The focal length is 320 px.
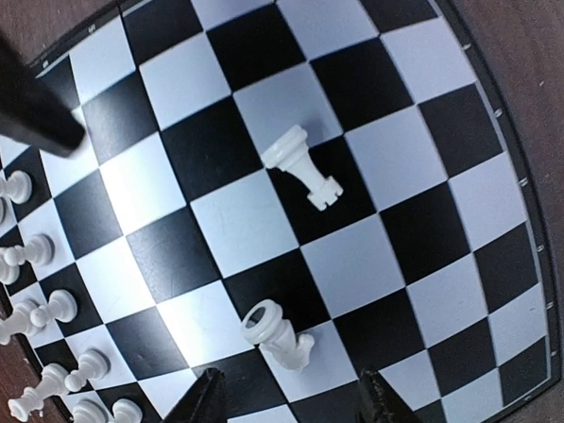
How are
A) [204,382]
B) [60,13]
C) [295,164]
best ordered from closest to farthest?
1. [204,382]
2. [295,164]
3. [60,13]

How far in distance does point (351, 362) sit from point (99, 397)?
0.426 ft

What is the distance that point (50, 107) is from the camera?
0.035m

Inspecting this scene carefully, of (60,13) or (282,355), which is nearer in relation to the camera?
(282,355)

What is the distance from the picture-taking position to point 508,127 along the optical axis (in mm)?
110

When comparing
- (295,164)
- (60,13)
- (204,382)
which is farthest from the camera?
(60,13)

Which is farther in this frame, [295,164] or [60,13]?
[60,13]

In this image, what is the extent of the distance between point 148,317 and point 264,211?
68 millimetres

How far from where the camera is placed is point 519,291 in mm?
114

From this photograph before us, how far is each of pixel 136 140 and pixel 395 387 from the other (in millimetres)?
152

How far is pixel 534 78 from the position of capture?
12.2 cm

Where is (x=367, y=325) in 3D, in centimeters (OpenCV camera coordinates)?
(3.4, 4.5, 11.8)

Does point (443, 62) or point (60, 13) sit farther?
point (60, 13)

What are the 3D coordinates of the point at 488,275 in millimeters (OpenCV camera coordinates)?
(87, 27, 114)

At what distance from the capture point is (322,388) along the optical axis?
0.121 metres

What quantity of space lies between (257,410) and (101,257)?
9.6cm

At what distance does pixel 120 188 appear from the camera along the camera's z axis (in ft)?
0.396

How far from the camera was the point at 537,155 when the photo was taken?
125 mm

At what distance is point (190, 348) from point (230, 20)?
0.137m

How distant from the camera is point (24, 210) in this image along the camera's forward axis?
12.5 cm

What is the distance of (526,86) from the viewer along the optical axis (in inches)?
4.84

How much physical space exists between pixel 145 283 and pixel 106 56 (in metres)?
0.102

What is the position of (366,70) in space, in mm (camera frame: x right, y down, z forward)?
(32, -54, 112)
